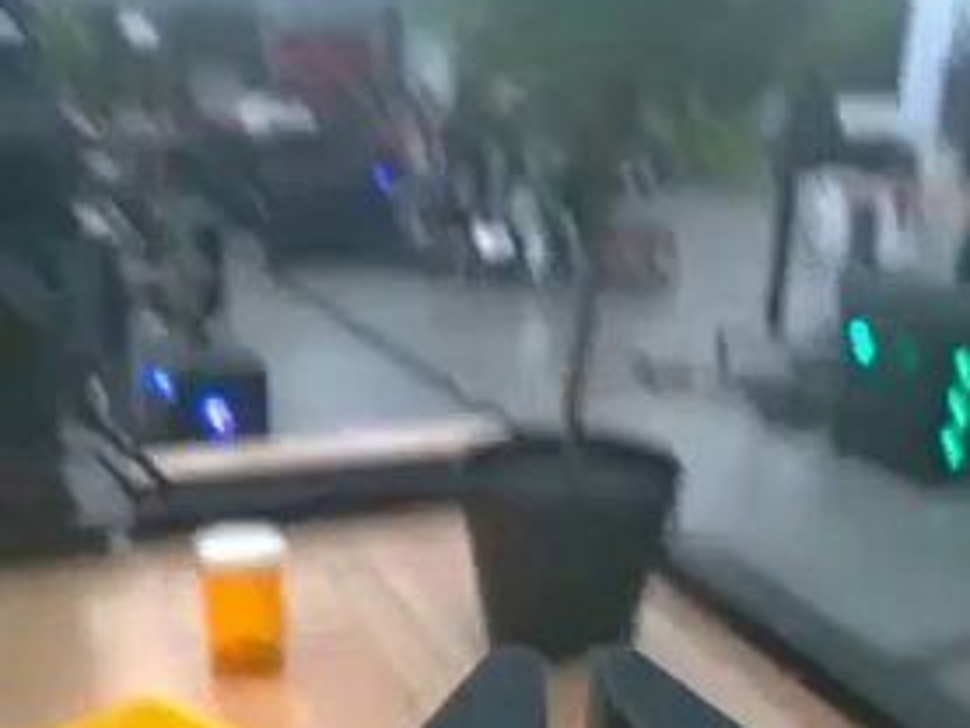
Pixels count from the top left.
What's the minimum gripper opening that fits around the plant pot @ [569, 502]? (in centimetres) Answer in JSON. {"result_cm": 9.6}
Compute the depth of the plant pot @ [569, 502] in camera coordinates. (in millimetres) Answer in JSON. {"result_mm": 598}
